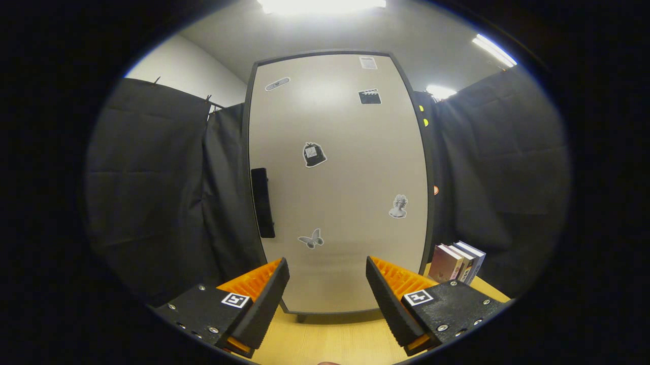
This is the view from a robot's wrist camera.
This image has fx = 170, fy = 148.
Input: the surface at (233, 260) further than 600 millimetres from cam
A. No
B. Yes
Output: B.
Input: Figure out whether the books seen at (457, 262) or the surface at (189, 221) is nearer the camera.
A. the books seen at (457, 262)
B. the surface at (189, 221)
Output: A.
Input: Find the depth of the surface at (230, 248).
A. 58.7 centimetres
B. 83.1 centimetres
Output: B.
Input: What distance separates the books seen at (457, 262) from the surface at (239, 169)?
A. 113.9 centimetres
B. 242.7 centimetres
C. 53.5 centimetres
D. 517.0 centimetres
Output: A.
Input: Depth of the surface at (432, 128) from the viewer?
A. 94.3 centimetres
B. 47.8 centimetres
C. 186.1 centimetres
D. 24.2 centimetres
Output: A.
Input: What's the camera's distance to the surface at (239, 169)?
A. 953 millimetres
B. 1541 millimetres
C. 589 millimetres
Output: A.
